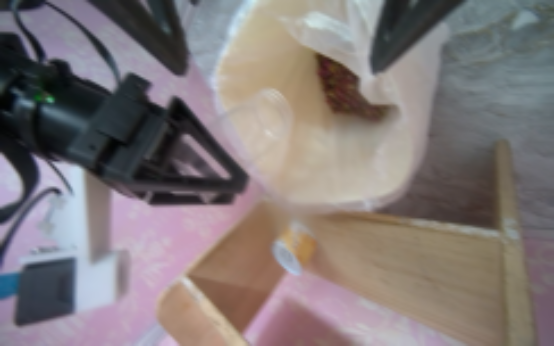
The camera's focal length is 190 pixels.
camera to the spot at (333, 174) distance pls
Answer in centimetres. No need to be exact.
Approx. 27 cm.
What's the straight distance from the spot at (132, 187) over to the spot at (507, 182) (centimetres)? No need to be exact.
Approx. 39 cm.
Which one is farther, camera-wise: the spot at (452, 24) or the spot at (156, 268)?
The spot at (156, 268).
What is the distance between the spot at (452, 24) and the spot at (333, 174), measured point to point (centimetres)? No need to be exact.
Approx. 27 cm.
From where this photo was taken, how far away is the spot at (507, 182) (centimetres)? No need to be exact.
Approx. 24 cm.
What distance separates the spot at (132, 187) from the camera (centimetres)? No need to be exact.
Approx. 13 cm.
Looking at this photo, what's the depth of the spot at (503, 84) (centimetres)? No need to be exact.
Approx. 28 cm.
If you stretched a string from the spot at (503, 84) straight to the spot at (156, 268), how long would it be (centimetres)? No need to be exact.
Approx. 91 cm.
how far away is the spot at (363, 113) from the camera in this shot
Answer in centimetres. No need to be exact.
Approx. 39 cm.
